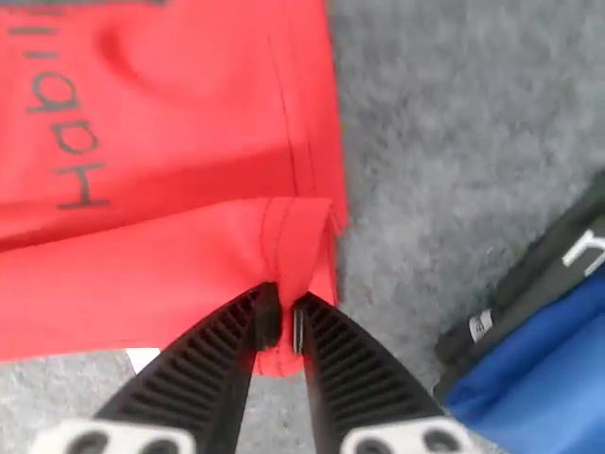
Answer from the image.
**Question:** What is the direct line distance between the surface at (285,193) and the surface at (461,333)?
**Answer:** 9.2 cm

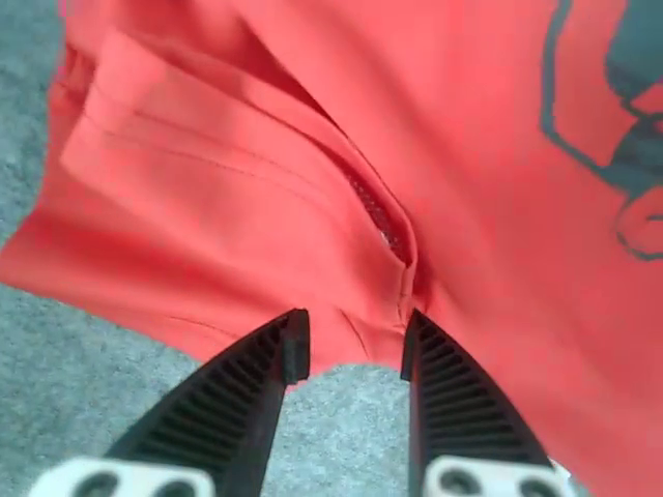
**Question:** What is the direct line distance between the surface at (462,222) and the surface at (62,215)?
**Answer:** 12.8 cm

